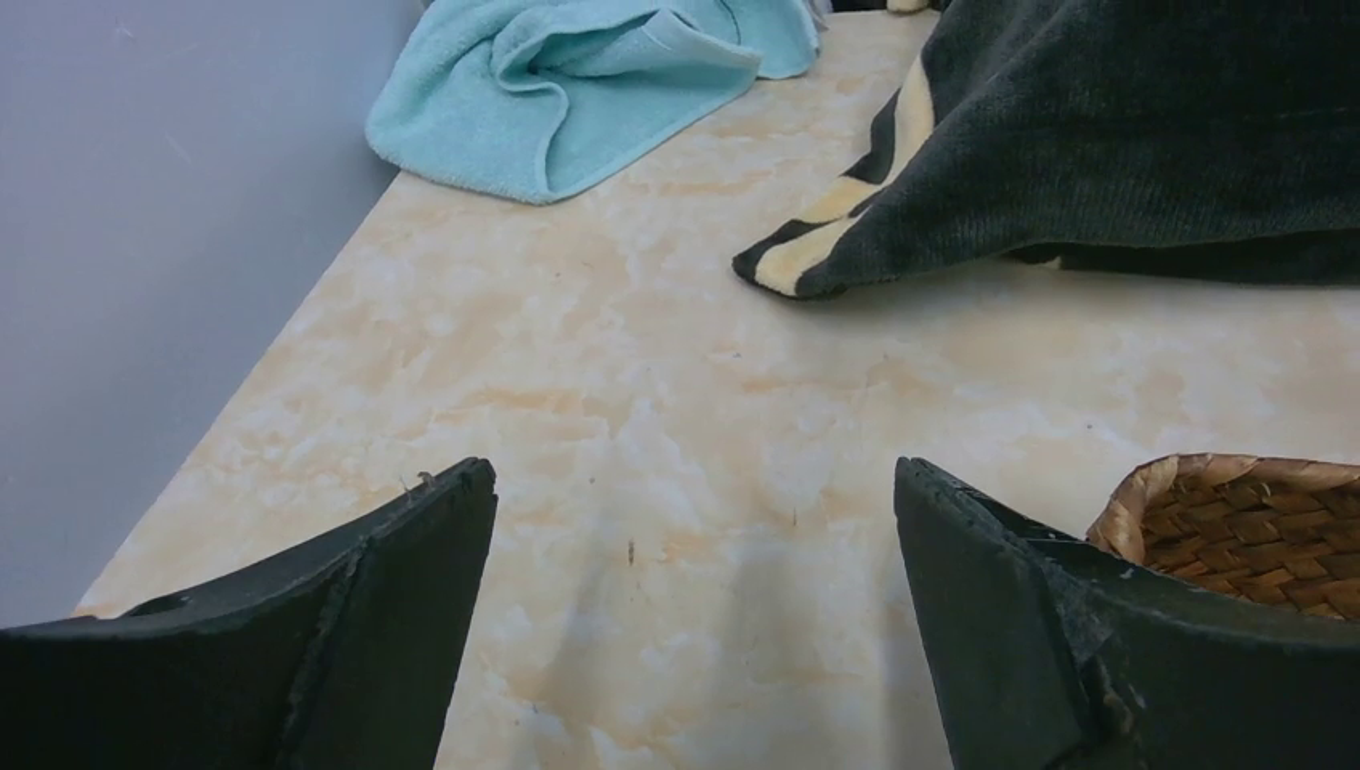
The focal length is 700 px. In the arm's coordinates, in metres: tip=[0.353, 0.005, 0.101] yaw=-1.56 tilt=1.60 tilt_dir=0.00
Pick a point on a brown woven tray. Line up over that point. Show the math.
Brown woven tray: pixel (1238, 522)
Where the gripper would land: (737, 633)
Offset right in the picture ≈ 0.115 m
Offset up in the picture ≈ -0.010 m (measured parallel to the ground, though from here the point appears above the landing spot)
Picture right, in the arm's axes = (cos(yaw), sin(yaw)) = (cos(-1.56), sin(-1.56)) = (0.011, -1.000)
Picture up, in the arm's axes = (-sin(yaw), cos(yaw)) = (1.000, 0.011)
Move = offset right × picture right + offset up × picture up = 0.115 × (0.011, -1.000) + (-0.010) × (1.000, 0.011) = (-0.009, -0.115) m
Goal = tip + move = (0.353, 0.005) + (-0.009, -0.115) = (0.344, -0.110) m
Distance to move = √((-0.009)² + (-0.115)²) = 0.115 m
Lined up to begin with (within 0.02 m)? 0.115 ≥ 0.02, so no
